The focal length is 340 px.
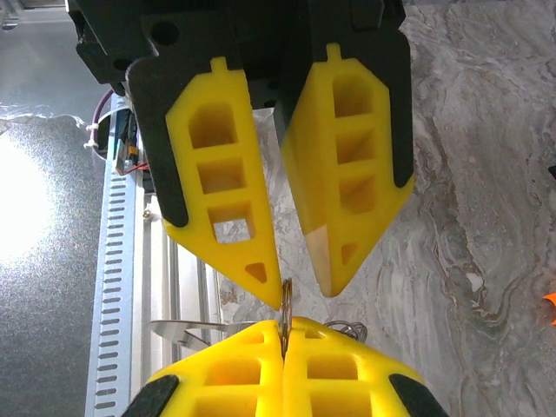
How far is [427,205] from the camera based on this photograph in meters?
0.434

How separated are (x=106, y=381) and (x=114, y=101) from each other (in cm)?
36.8

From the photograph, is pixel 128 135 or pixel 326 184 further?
pixel 128 135

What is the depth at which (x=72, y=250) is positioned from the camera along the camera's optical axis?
38.3 centimetres

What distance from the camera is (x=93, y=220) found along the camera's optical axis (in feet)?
1.316

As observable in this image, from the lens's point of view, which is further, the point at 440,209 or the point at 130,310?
the point at 440,209

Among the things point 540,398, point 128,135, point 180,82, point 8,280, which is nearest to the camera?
point 180,82

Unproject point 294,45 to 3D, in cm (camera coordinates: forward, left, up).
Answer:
(9.6, -0.4, 4.7)

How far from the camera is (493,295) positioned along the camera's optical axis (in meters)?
0.382

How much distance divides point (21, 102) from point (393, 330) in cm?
57.2

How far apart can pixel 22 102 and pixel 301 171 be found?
0.536 m

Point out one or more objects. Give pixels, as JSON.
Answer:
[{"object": "keyring", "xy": [285, 302]}]

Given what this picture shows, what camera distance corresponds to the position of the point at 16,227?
1.282 ft

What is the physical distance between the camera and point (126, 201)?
41.4cm

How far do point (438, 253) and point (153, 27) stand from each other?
1.326 feet

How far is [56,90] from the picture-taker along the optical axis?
0.488 m

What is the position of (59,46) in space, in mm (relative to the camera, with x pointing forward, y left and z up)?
(533, 349, 258)

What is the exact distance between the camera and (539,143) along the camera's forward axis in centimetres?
49.4
